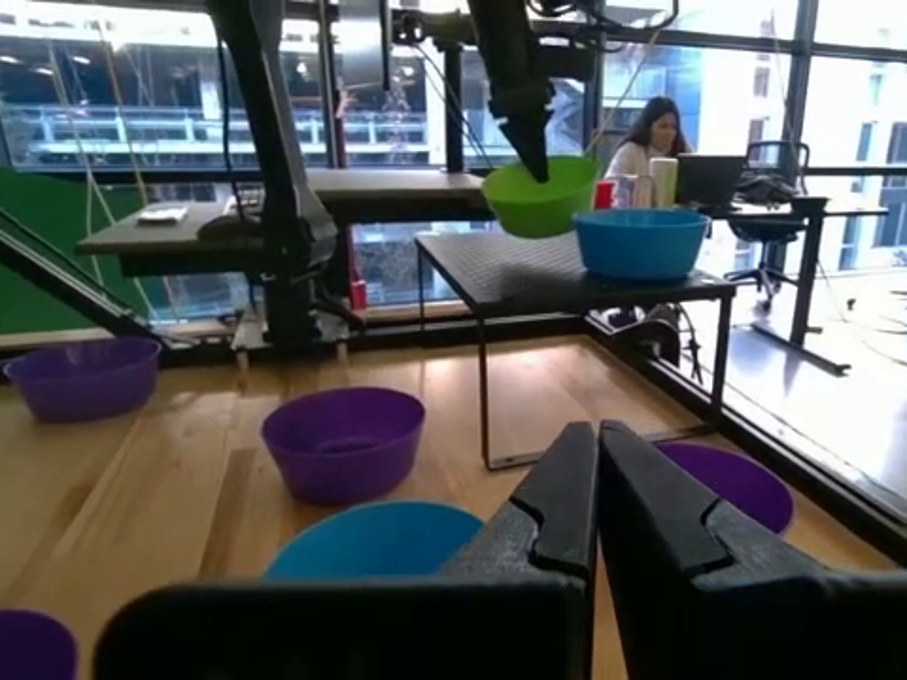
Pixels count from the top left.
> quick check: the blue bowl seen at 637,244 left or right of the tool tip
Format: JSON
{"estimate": "right"}
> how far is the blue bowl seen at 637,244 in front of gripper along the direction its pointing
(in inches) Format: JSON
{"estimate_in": 15}
